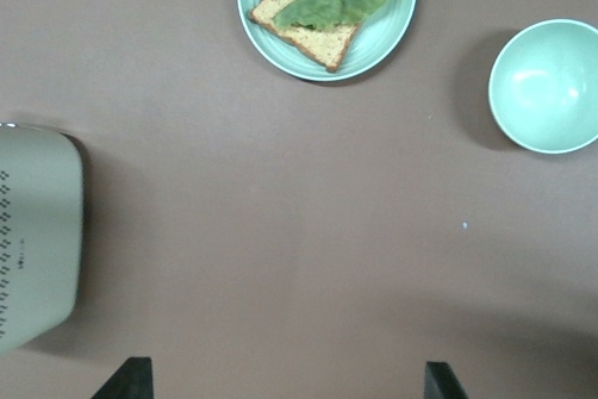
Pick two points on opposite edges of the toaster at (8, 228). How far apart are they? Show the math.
Actual size ≈ 23.6 cm
Endpoints: (8, 123), (8, 350)
Size in the image = 350 - 123 = 227 px
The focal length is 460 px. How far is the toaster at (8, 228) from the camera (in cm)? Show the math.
Distance = focal length × actual size / size in the image = 460 × 23.6 / 227 = 47.8 cm
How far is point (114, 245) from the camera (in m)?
0.581
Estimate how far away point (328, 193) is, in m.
0.552
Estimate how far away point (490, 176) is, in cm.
53.4
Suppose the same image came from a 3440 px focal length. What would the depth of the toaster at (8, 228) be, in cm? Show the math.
Distance = focal length × actual size / size in the image = 3440 × 23.6 / 227 = 357.6 cm
